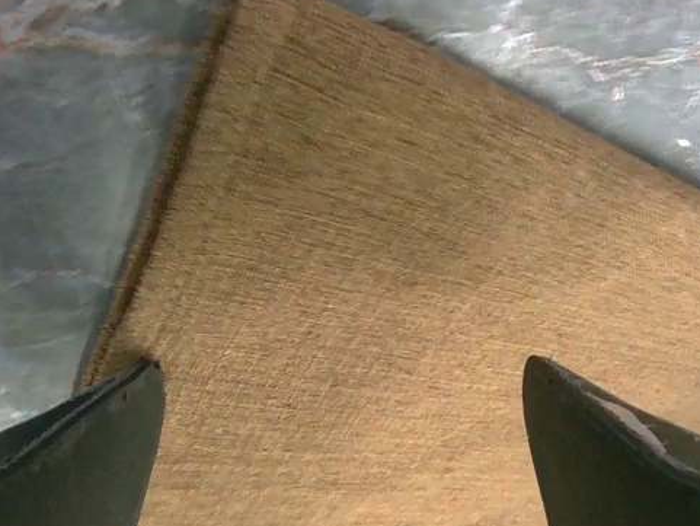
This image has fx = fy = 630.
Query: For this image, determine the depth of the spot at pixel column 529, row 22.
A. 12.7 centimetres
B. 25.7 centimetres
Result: A
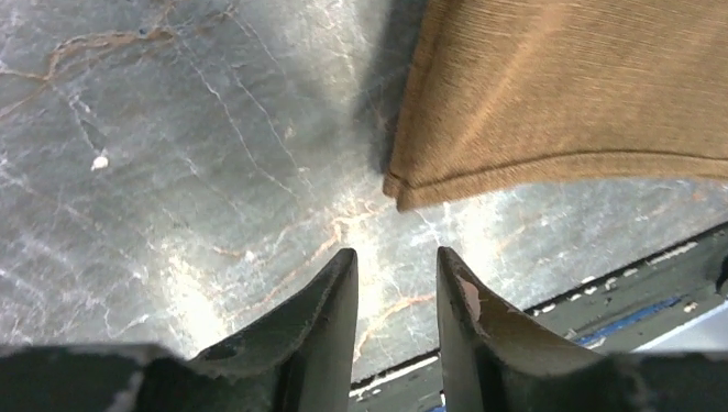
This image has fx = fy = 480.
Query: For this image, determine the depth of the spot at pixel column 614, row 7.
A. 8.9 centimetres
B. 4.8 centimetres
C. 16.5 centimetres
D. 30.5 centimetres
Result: C
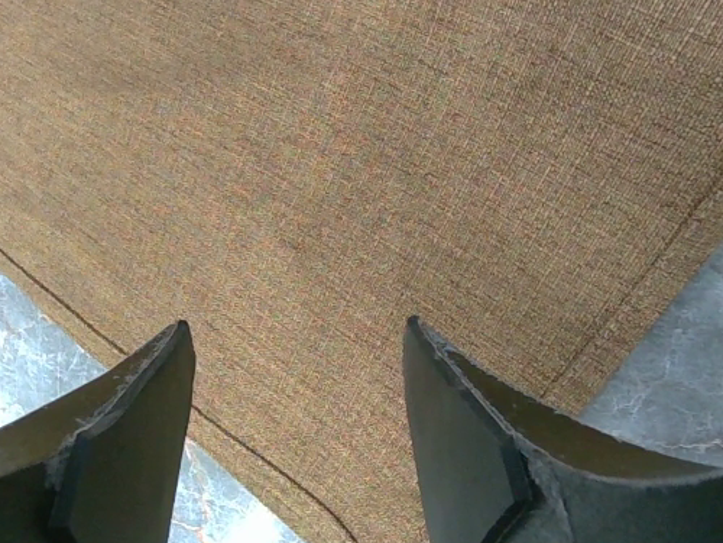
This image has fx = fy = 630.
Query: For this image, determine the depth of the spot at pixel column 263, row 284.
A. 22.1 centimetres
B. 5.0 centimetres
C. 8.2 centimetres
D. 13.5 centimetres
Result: A
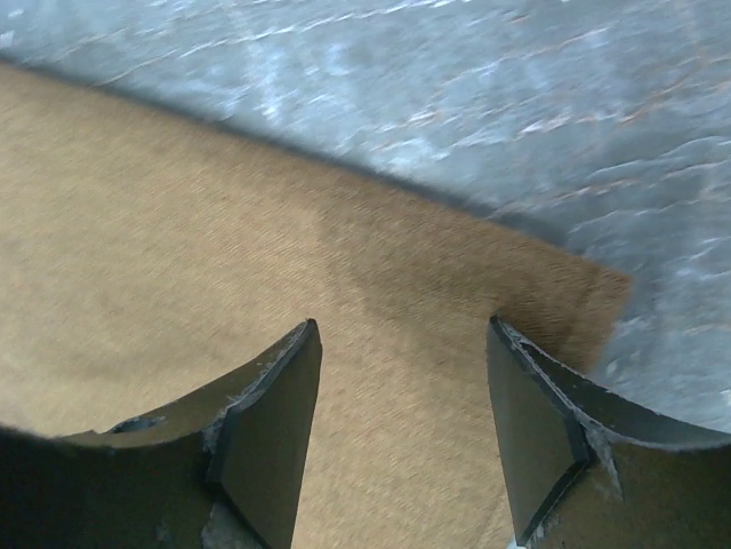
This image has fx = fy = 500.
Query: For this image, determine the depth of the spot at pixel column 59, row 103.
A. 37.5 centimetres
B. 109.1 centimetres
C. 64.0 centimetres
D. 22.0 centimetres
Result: D
